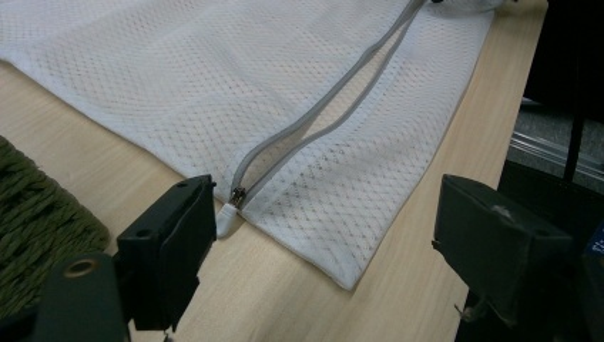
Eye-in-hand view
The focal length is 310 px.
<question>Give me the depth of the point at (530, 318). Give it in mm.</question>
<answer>~66 mm</answer>
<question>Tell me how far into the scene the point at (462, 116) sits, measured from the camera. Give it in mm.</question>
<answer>~249 mm</answer>
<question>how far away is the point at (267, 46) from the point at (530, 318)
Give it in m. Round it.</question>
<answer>~0.28 m</answer>
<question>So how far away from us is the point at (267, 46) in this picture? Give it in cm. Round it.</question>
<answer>~29 cm</answer>
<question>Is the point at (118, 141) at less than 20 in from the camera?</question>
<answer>Yes</answer>
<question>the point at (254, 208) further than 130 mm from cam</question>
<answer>Yes</answer>
